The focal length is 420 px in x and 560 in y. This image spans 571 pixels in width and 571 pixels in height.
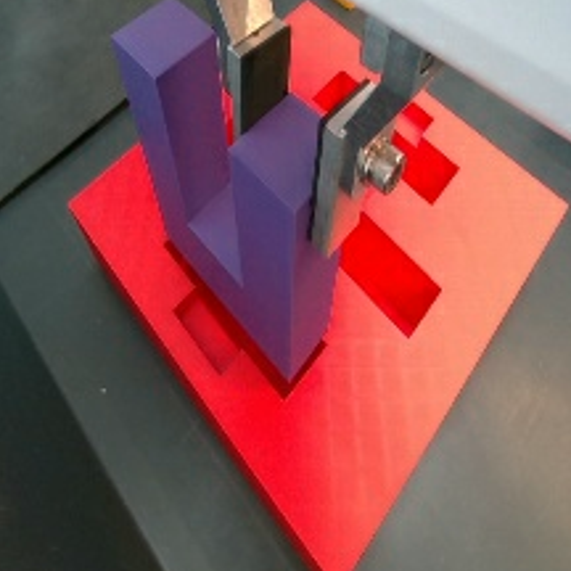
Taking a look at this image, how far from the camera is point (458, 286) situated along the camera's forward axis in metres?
0.246

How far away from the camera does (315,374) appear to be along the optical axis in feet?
0.732

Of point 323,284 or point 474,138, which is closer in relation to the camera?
point 323,284

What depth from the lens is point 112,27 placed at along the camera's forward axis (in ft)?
1.151

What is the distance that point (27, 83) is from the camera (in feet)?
1.051

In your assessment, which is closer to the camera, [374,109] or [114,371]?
[374,109]

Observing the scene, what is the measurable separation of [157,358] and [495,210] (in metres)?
0.233

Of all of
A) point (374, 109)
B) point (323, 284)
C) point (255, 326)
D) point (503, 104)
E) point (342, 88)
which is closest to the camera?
point (374, 109)

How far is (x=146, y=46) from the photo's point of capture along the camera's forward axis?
161 mm

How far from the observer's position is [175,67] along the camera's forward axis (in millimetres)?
159

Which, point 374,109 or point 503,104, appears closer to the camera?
point 374,109

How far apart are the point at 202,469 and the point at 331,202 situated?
6.99 inches

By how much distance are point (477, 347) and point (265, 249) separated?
0.460ft

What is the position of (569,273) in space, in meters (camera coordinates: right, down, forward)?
(0.211, -0.007, 0.314)

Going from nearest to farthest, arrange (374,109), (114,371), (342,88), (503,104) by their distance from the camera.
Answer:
(374,109) → (114,371) → (342,88) → (503,104)

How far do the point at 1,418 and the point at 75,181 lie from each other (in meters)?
0.179

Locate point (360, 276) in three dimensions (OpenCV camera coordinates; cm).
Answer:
(5.4, -0.5, 30.0)

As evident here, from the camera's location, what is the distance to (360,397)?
21.9cm

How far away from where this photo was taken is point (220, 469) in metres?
0.254

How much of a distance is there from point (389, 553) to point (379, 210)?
153 millimetres

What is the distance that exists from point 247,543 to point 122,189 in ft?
0.596

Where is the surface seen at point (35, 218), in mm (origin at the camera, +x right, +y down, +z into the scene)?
(-200, -40, 320)

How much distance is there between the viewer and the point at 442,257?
0.253 m
